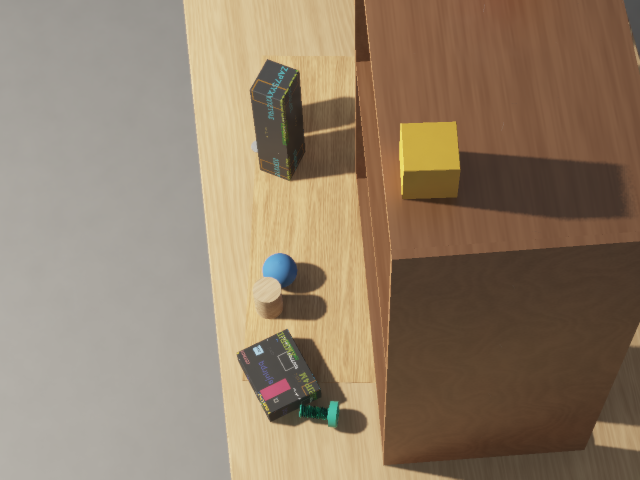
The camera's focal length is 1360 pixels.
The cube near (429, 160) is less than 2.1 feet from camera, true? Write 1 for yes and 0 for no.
0

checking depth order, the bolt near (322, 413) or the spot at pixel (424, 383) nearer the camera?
The spot at pixel (424, 383)

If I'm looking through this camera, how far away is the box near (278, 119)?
~5.4 feet

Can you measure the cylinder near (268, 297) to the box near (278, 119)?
~0.7 feet

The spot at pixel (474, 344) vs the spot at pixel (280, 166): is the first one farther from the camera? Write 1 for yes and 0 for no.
0

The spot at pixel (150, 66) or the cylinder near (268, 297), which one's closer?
The cylinder near (268, 297)

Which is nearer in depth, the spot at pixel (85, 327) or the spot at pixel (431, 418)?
The spot at pixel (431, 418)

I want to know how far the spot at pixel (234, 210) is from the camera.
~5.7 feet

